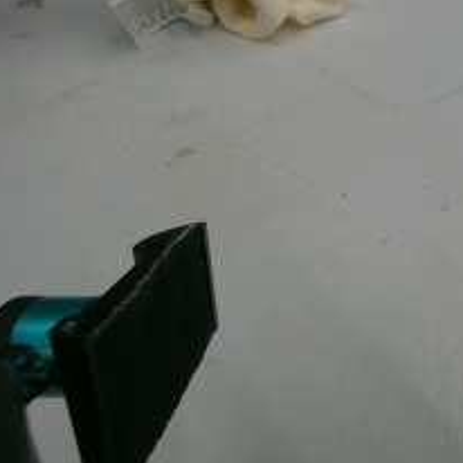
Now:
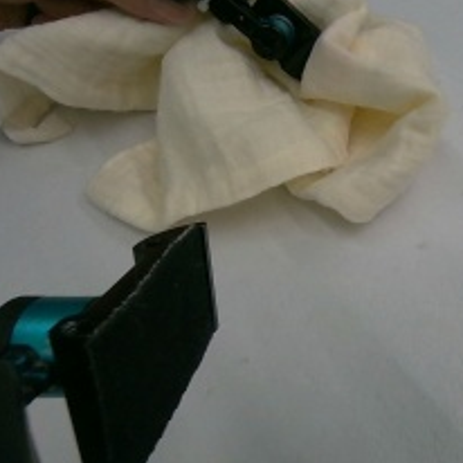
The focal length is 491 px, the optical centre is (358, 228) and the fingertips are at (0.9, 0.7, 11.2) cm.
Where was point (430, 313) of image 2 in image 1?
[392, 306]
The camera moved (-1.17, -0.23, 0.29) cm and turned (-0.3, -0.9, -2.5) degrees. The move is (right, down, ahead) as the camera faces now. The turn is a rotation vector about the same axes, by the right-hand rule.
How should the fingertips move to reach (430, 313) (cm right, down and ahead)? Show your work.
Same point in image 1: (392, 306)
Lens distortion: small
Without the rotation = (392, 306) rotated by (0.3, 0.9, 2.5) degrees = (396, 305)
Parallax in x = 396 − 430 = -34 px
Pixels from centre = 396 − 358 = 38 px
Depth = (focal length × move right − pixels from centre × move ahead) / parallax = (491 × (-1.17) − 38 × 0.29) / (-34) = (-574.47 − 11.02) / (-34) = -585.49 / (-34) = 17.2 cm
Right of the camera = (x − centre x) × depth / focal length = (430 − 358) × 17.2 / 491 = 2.5 cm
Down from the camera = (y − centre y) × depth / focal length = (313 − 228) × 17.2 / 491 = 3.0 cm
Offset = (right, down, depth) − fingertips = (2.5, 3.0, 17.2) − (0.9, 0.7, 11.2) = (1.6, 2.3, 6.0) cm
Between the fingers? no
